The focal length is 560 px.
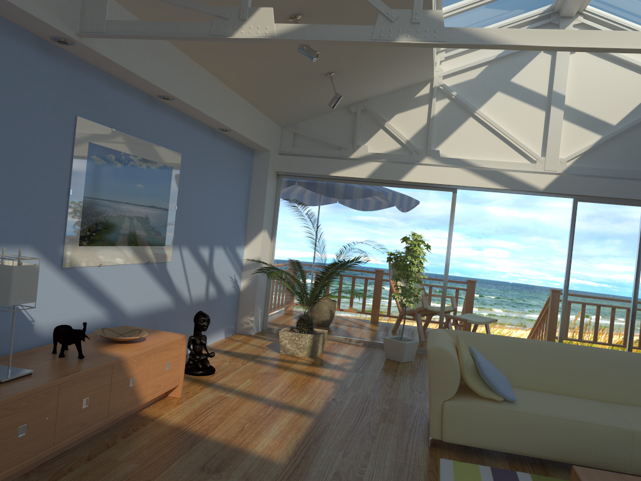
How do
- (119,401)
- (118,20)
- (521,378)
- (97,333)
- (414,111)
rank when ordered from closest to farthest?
(118,20) < (119,401) < (97,333) < (521,378) < (414,111)

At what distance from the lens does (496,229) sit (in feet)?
41.8

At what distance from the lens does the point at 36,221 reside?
3165 mm

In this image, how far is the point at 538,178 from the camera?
624 cm

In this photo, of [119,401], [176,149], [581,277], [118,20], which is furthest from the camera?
[581,277]

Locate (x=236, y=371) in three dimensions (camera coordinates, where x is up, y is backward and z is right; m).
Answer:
(-1.15, -4.89, -0.74)

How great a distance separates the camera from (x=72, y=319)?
3577mm

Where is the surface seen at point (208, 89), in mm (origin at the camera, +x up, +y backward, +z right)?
(1285, -4740, -959)

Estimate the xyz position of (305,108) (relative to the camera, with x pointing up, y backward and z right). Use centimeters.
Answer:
(152, -641, -18)

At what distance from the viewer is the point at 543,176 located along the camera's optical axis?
6234 millimetres

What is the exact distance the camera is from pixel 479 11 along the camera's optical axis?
5786 mm

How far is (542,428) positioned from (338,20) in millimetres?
3284

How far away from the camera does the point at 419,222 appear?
6629 mm

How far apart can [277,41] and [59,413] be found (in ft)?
6.99

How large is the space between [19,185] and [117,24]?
1025 mm

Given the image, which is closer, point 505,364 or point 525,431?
point 525,431

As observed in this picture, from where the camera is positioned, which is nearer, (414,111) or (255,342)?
(255,342)

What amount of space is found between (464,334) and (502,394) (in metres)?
0.79

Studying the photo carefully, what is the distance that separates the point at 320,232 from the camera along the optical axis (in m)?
6.88

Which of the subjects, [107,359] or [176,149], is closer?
[107,359]

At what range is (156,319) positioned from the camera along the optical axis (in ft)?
15.3

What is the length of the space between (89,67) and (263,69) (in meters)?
1.81

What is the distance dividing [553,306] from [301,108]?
472cm
